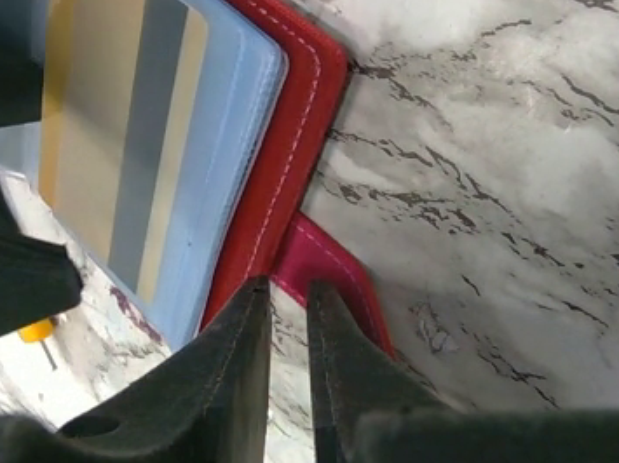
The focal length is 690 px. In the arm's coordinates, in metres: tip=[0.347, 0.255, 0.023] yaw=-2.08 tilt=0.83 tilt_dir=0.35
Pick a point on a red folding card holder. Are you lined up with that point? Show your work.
Red folding card holder: at (272, 241)
Spot straight below the gripper: (304, 283)
Offset right in the picture ≈ -0.006 m
Offset up in the picture ≈ 0.010 m
Picture right, in the arm's axes = (cos(yaw), sin(yaw)) = (cos(-2.08), sin(-2.08)) = (-0.487, -0.873)
Picture up, in the arm's axes = (-sin(yaw), cos(yaw)) = (0.873, -0.487)
Move = offset right · picture right + offset up · picture up = -0.006 · (-0.487, -0.873) + 0.010 · (0.873, -0.487) = (0.012, 0.000) m
Target = tip + move = (0.347, 0.255) + (0.012, 0.000) = (0.359, 0.255) m
Length of the move = √(0.012² + 0.000²) = 0.012 m
Lined up (within 0.02 m)? 0.012 < 0.02, so yes
